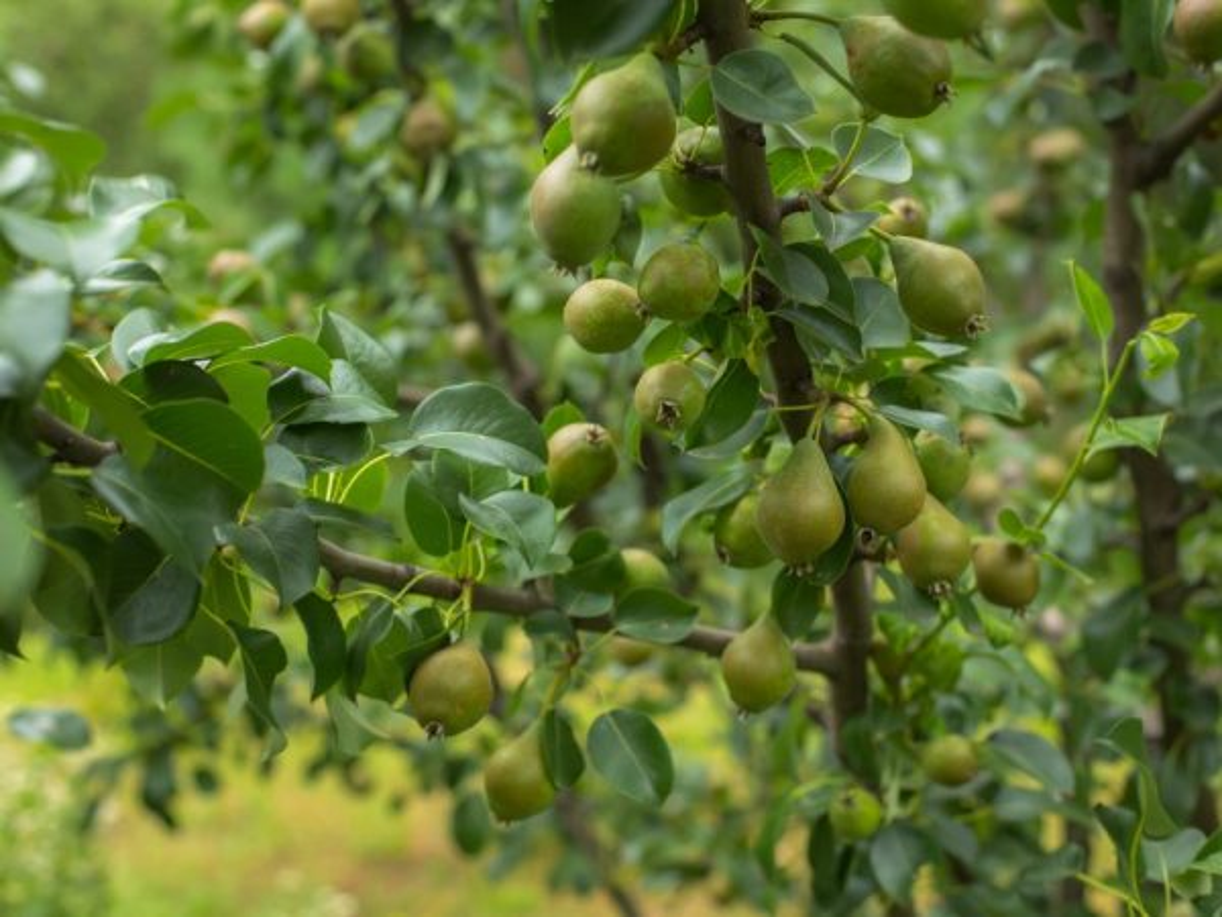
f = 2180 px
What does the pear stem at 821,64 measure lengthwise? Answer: 55 mm.
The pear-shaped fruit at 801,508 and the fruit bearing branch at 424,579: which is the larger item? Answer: The fruit bearing branch.
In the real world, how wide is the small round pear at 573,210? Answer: 41 mm.
